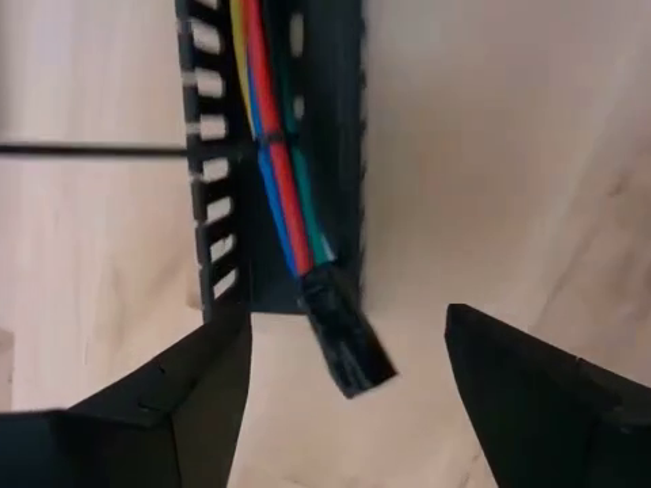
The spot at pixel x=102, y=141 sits 18.8cm from the camera.
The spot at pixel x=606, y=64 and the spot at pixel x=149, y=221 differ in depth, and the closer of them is the spot at pixel x=606, y=64.
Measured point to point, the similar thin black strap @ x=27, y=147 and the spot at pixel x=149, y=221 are 6.6cm apart.
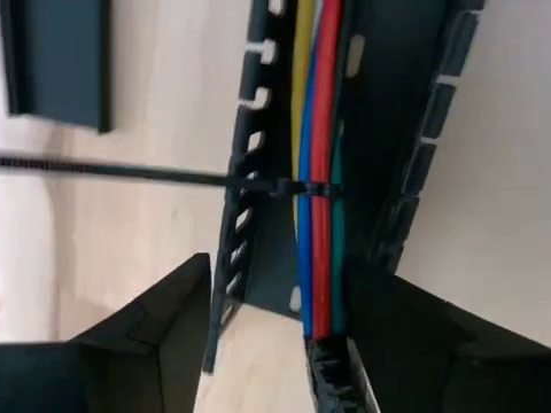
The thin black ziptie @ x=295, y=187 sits 9.7cm from the camera.
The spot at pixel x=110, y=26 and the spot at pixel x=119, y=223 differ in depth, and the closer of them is the spot at pixel x=110, y=26.
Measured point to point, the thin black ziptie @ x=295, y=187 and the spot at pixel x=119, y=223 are 11.7cm apart.
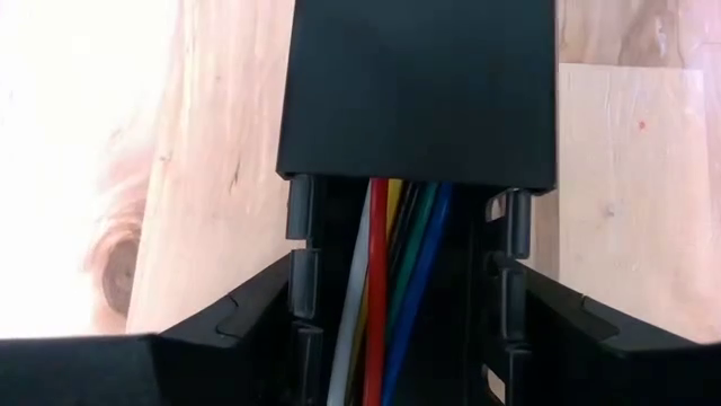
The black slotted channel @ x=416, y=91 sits 7.1cm from the camera.
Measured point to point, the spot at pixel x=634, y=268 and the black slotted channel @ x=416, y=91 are 8.1cm apart.
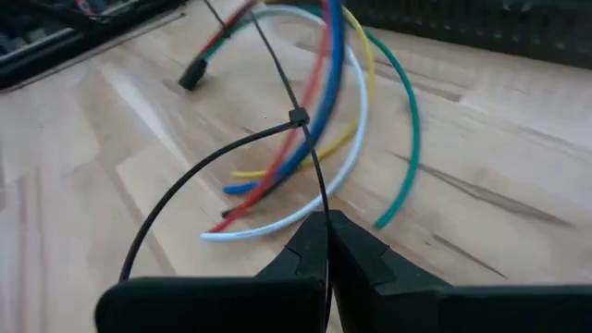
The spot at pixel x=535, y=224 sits 15.4cm from the camera.
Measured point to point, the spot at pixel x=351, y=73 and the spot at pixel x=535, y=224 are 18.7cm apart.
